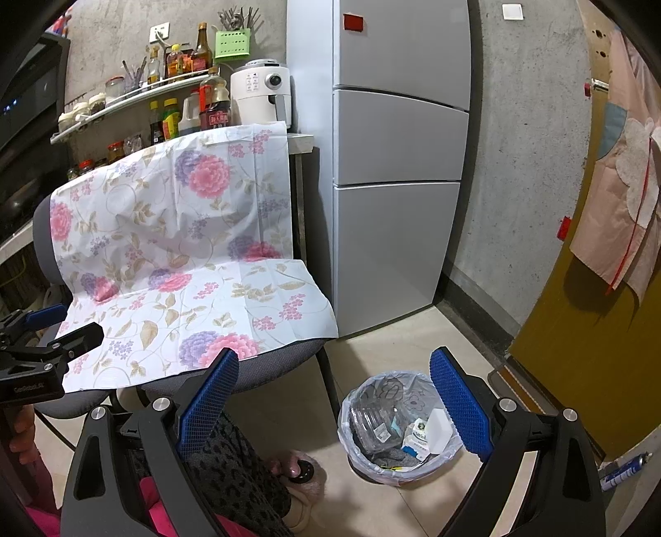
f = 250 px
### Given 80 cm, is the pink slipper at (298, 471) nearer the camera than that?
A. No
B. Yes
B. Yes

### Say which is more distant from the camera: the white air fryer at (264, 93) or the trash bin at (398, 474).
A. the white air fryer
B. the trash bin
A. the white air fryer

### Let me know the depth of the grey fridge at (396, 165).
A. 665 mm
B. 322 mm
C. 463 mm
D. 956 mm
A. 665 mm

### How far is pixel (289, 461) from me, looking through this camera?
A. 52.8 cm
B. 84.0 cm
A. 52.8 cm

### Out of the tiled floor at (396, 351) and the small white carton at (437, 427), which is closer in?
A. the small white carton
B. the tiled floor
A. the small white carton

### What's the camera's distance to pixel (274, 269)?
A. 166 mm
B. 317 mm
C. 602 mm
C. 602 mm

